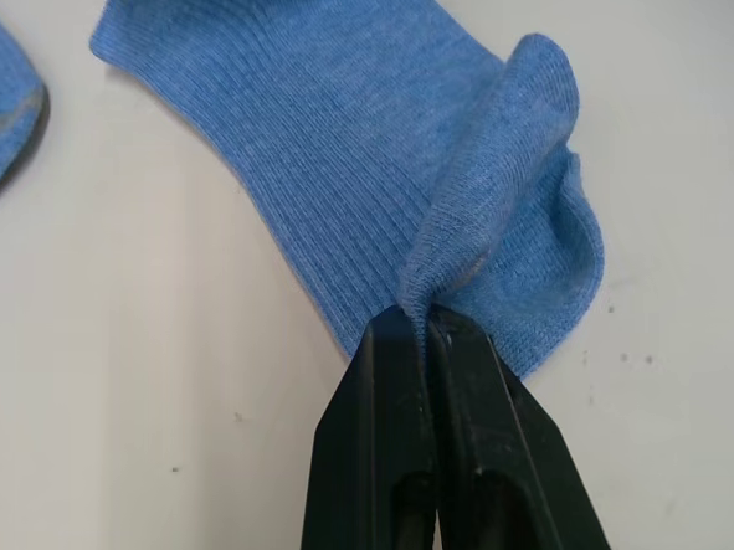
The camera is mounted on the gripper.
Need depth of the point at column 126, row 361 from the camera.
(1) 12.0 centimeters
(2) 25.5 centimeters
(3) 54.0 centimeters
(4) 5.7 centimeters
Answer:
(1) 12.0 centimeters
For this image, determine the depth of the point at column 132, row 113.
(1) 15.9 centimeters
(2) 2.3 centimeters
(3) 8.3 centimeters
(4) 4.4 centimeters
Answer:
(1) 15.9 centimeters
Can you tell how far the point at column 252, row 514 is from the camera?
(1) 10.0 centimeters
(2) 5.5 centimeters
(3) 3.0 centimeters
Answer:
(1) 10.0 centimeters
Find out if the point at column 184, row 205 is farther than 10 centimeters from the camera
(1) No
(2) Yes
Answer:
(2) Yes
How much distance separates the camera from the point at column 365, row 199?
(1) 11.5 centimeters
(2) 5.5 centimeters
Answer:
(1) 11.5 centimeters
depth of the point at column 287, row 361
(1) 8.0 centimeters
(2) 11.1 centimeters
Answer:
(2) 11.1 centimeters
